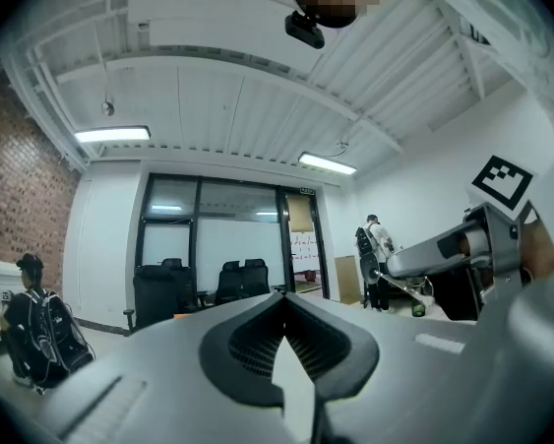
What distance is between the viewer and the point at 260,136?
6.672 feet

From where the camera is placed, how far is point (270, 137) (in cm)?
206.5

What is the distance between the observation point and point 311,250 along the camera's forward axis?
2.97m

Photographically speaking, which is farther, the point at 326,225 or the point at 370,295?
the point at 326,225

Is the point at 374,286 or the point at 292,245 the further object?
the point at 292,245

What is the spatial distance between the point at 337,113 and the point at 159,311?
3321mm

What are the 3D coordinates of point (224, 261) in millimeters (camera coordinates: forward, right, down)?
(2428, -891, 673)

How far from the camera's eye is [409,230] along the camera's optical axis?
1.93 m

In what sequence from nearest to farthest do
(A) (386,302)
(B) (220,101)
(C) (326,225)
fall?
(B) (220,101) < (A) (386,302) < (C) (326,225)

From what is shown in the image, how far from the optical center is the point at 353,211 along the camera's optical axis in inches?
114.27

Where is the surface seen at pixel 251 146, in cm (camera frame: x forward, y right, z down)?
(223.4, -42.1, -122.8)

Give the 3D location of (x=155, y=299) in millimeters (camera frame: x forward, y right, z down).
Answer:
(1373, -1437, 922)

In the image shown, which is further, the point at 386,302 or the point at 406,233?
the point at 406,233

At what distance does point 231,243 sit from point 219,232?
0.28m

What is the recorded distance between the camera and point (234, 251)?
2.52m

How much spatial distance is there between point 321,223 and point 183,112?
3.05 metres

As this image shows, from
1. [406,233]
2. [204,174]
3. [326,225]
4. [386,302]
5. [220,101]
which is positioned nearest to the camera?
[220,101]

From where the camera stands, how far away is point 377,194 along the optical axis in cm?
253.7

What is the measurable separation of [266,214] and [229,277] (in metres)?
1.34

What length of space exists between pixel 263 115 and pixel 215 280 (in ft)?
8.45

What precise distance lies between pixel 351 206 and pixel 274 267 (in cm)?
204.4

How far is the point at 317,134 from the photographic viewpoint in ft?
6.53

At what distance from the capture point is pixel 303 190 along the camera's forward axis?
127.47 inches
